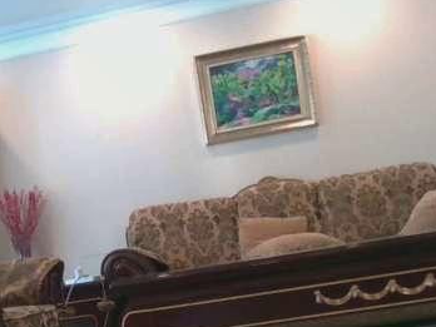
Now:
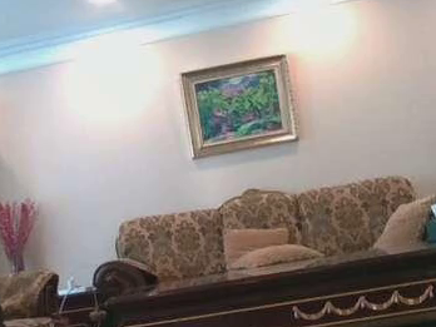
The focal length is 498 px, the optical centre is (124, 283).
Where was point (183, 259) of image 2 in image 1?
[196, 249]
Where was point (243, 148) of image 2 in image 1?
[260, 134]
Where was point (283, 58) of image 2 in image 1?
[302, 39]
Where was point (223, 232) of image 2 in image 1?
[238, 221]
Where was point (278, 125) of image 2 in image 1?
[297, 110]
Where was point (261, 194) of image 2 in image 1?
[278, 182]
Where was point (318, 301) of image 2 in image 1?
[343, 284]
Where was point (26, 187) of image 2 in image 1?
[35, 175]
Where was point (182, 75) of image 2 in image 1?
[195, 59]
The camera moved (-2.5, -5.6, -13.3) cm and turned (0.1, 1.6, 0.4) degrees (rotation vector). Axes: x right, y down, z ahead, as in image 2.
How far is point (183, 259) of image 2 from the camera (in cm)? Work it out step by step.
Match in image 1: (196, 249)
Lens distortion: small
With the camera's turn undone = (196, 249) rotated by (-0.1, -1.6, -0.4) degrees = (182, 250)
Parallax in y = 250 − 259 = -9 px, too small to triangulate
Estimated depth ≈ 351.0 cm
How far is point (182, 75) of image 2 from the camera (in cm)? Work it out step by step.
Match in image 1: (195, 59)
Lens distortion: small
With the camera's turn undone = (195, 59) rotated by (-0.1, -1.6, -0.4) degrees = (179, 60)
Parallax in y = 60 − 75 = -15 px
Pixels from centre = 60 − 283 = -223 px
Depth = (focal length × move down − pixels from centre × move ahead) ÷ parallax = (498 × (-5.6) − (-223) × (-13.3)) ÷ (-15) = (-2788.8 − 2965.9) ÷ (-15) = -5754.7 ÷ (-15) = 383.6 cm
